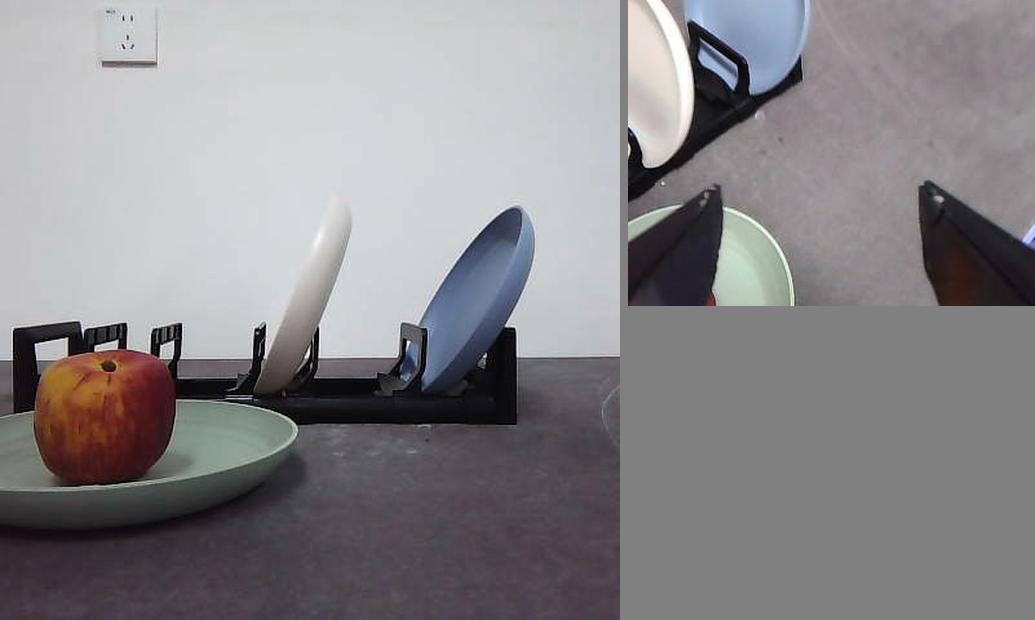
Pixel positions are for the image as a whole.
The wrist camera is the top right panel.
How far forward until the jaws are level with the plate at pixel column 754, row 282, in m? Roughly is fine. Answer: 0.28 m.
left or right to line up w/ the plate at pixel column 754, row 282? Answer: Left.
